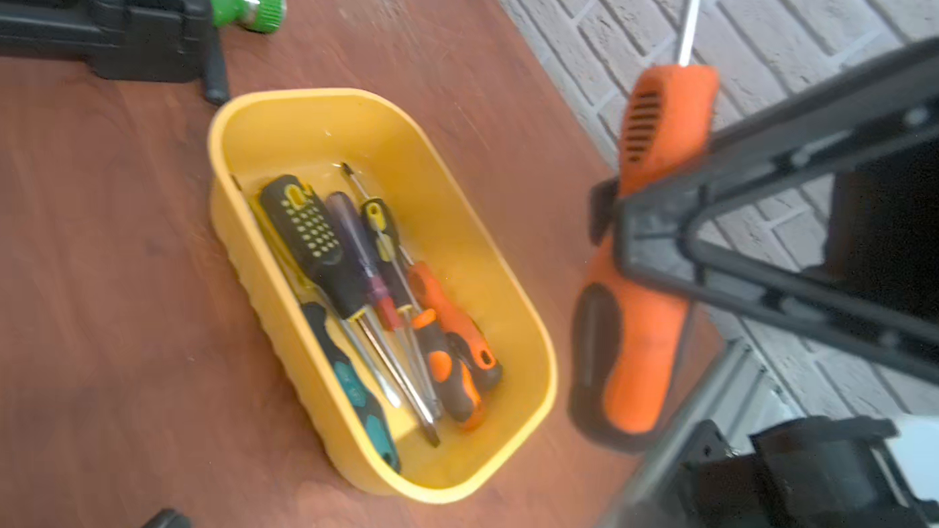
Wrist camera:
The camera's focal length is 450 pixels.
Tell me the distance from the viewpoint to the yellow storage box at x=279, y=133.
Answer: 0.303 metres
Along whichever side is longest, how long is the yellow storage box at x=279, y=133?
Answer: 0.242 metres
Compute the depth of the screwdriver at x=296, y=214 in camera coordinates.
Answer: 0.264 metres
